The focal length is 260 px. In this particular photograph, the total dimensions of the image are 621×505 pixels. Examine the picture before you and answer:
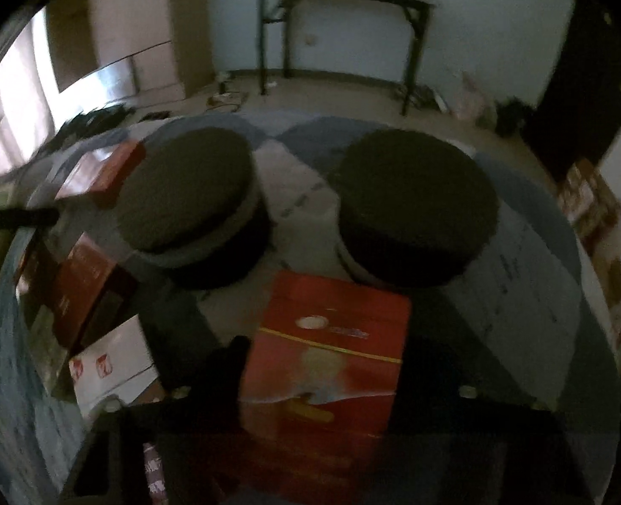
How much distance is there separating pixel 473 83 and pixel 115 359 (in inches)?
78.04

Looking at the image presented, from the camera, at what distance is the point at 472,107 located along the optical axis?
1249mm

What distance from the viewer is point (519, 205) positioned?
0.178m

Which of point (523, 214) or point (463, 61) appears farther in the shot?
point (463, 61)

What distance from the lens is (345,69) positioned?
155.1 cm

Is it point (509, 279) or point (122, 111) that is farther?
point (122, 111)

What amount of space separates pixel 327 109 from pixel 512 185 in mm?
1401

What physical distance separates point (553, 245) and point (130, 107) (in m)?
2.332

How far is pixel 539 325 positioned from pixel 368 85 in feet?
6.320

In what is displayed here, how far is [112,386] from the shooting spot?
0.311 ft

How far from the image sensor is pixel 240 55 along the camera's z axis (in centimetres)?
152.1

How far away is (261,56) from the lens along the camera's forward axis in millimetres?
1279

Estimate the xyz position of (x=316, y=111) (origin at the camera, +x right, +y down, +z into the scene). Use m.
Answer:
(0.022, -0.794, 1.352)

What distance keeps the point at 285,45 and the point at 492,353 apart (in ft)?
6.641

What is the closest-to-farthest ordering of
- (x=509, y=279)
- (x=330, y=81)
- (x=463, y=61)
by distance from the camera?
(x=509, y=279) < (x=463, y=61) < (x=330, y=81)

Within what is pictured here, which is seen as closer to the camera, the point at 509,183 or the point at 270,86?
the point at 509,183

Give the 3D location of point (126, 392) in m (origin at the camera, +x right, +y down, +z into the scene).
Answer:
(-0.092, 0.065, 0.094)

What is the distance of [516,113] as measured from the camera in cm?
116.5

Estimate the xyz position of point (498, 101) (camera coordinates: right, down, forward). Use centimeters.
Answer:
(117.6, -100.0, 118.8)

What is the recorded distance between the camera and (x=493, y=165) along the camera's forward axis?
8.16 inches

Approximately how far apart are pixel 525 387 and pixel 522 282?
7.2 cm

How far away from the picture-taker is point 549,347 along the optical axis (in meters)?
0.115

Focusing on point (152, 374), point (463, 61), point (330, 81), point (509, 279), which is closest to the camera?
point (152, 374)
